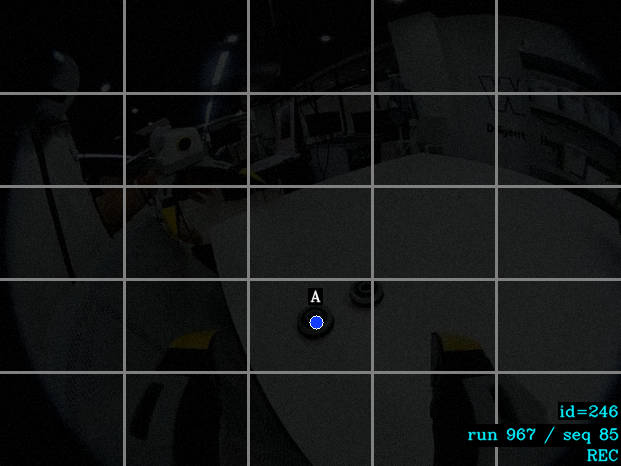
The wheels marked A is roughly 42 mm across.
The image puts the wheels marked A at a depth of 216 mm.
